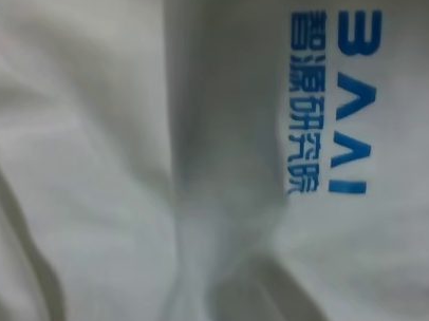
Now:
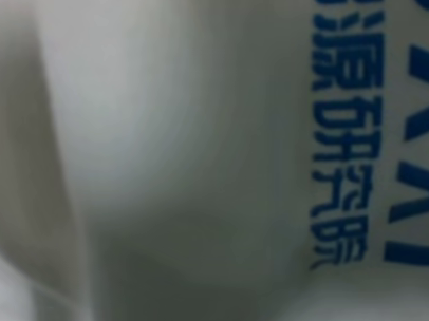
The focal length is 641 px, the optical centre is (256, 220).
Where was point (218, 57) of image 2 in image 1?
[247, 78]
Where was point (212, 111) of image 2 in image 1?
[243, 106]
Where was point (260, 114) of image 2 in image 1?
[267, 109]
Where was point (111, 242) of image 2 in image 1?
[183, 178]
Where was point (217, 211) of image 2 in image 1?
[242, 161]
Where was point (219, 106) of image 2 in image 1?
[246, 103]
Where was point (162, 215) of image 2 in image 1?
[212, 163]
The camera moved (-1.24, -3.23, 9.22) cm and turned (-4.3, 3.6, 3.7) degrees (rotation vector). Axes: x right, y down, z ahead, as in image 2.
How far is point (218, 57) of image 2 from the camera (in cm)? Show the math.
Match in image 1: (247, 78)
Lens distortion: small
Corrected for the turn = (247, 78) rotated by (4.3, -3.6, -3.7) degrees = (195, 28)
Shift in y = 28 - 57 = -29 px
Pixels from centre = 28 - 220 = -192 px
Depth = (focal length * move down - pixels from centre * move ahead) / shift = (641 * (-3.23) - (-192) * 9.22) / (-29) = (-2070.43 - (-1770.24)) / (-29) = -300.19 / (-29) = 10.4 cm
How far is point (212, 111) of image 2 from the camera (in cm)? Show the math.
Match in image 1: (243, 106)
Lens distortion: small
Corrected for the turn = (243, 106) rotated by (4.3, -3.6, -3.7) degrees = (193, 58)
Shift in y = 58 - 111 = -53 px
Pixels from centre = 58 - 220 = -162 px
Depth = (focal length * move down - pixels from centre * move ahead) / shift = (641 * (-3.23) - (-162) * 9.22) / (-53) = (-2070.43 - (-1493.64)) / (-53) = -576.79 / (-53) = 10.9 cm
